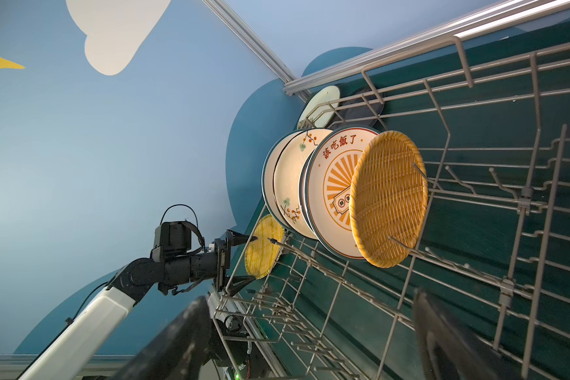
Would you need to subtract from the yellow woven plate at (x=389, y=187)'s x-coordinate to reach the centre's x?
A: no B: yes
B

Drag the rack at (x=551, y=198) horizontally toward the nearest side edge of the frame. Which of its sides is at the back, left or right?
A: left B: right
A

